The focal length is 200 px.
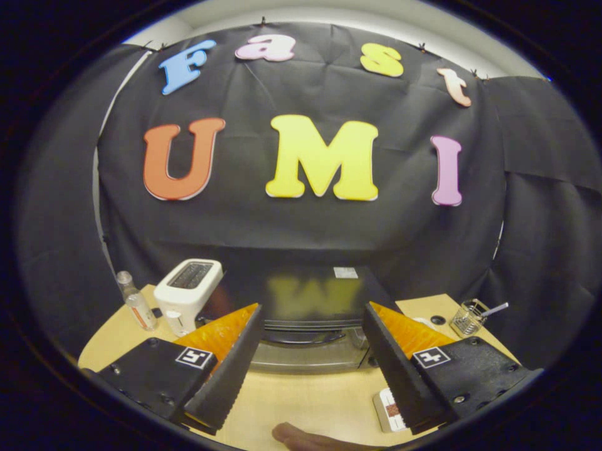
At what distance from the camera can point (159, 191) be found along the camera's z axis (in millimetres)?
540

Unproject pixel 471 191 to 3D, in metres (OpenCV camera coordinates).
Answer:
(0.670, -0.157, 0.571)

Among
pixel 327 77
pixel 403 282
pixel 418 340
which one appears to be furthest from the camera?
pixel 403 282

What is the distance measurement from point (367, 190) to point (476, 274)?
0.77 m

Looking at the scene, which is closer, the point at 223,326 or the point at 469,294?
the point at 223,326

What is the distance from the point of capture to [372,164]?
549 millimetres

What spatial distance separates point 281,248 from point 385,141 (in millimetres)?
493

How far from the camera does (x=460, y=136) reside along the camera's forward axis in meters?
0.52

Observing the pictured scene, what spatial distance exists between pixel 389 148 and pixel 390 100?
8.44 inches

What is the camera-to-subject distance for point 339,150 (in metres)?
0.53

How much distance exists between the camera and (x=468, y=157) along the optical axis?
536mm

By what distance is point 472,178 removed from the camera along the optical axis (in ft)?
1.83

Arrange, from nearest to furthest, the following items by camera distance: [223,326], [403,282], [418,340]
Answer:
[418,340], [223,326], [403,282]

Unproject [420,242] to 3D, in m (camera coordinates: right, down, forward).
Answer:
(0.412, 0.068, 0.610)

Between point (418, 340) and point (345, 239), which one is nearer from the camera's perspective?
point (418, 340)

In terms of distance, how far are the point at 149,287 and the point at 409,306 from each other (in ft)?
2.50

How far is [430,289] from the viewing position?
0.66m

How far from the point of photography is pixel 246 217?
22.61 inches

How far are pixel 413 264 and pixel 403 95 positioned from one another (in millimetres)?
703

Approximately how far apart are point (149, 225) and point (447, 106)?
122.9cm

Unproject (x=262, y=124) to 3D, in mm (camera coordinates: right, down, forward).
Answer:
(-117, -336, 509)

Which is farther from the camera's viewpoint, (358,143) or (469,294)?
(469,294)

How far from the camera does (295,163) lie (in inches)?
21.31
